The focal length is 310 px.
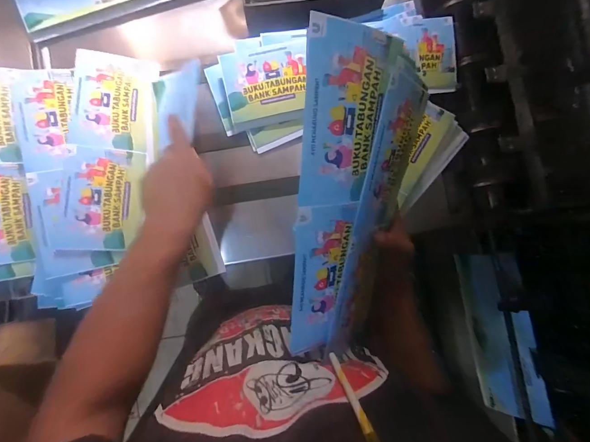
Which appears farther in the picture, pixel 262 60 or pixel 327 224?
pixel 262 60

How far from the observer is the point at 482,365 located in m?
0.640

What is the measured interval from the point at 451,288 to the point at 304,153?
57.1cm

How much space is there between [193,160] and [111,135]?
0.192m

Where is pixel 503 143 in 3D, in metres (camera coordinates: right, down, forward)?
(0.330, -0.123, 0.491)

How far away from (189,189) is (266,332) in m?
0.197

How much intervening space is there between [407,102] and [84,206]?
455 mm

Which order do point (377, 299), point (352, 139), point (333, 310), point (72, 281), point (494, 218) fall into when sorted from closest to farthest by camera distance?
point (352, 139) → point (333, 310) → point (377, 299) → point (72, 281) → point (494, 218)

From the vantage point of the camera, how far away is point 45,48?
525 millimetres

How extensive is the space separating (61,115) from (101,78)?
0.082m

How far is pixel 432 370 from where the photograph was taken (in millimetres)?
418

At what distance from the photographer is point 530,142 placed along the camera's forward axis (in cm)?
44.3

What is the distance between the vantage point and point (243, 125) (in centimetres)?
50.4

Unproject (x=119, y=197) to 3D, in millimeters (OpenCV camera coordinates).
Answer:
(-268, -36, 478)

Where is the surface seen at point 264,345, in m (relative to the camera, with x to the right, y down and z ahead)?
(-0.034, 0.140, 0.350)

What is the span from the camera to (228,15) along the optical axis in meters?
0.531

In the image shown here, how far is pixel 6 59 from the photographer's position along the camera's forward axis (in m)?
0.547

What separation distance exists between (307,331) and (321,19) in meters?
0.285

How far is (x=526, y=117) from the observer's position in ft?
1.442

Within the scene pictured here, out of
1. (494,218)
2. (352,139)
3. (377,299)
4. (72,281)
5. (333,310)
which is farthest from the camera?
(494,218)

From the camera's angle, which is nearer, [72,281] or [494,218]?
[72,281]

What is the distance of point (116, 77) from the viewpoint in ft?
1.626

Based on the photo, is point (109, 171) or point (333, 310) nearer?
point (333, 310)
